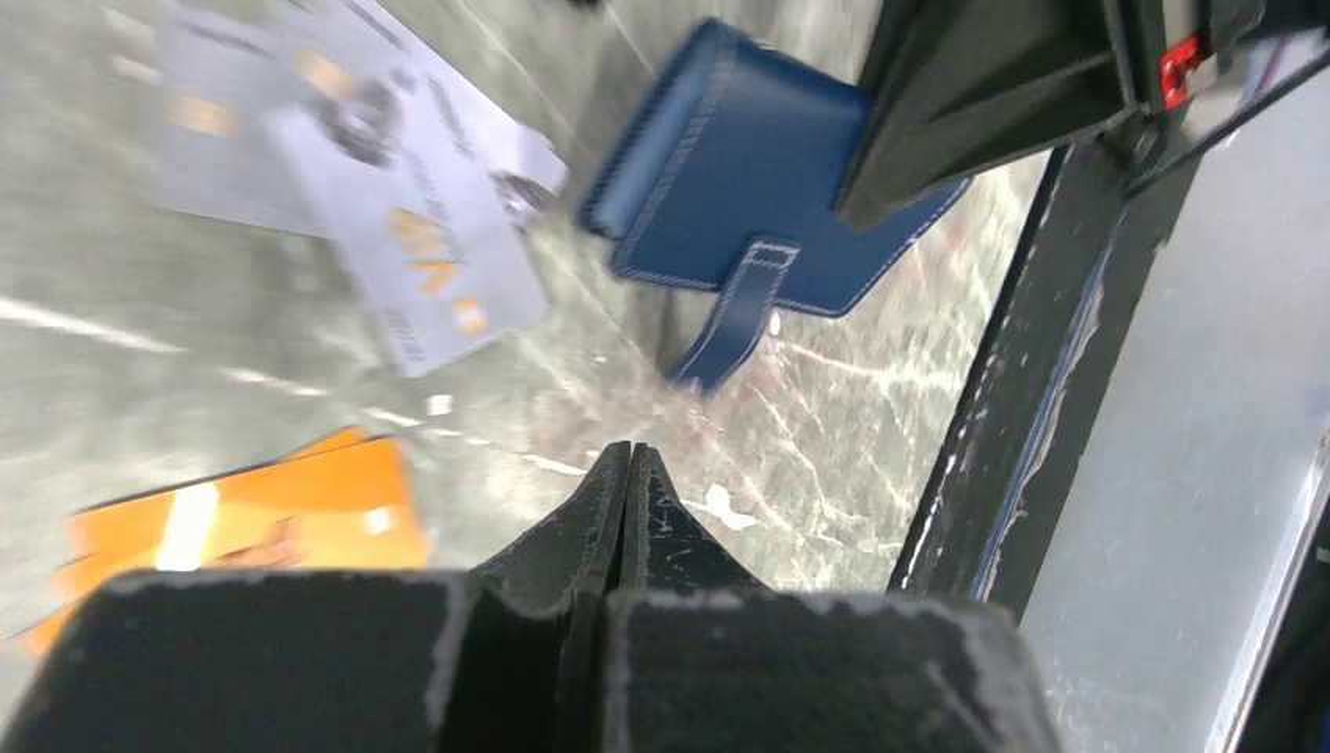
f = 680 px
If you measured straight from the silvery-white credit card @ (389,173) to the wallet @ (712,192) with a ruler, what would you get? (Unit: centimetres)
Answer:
I'd say 10.0 cm.
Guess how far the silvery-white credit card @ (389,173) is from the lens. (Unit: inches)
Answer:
Looks like 8.2 in.
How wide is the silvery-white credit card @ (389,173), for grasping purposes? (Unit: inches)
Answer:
I'd say 2.1 in.
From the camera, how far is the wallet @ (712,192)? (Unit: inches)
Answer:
Roughly 7.7 in.
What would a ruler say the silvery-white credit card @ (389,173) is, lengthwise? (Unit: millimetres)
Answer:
88 mm or so.
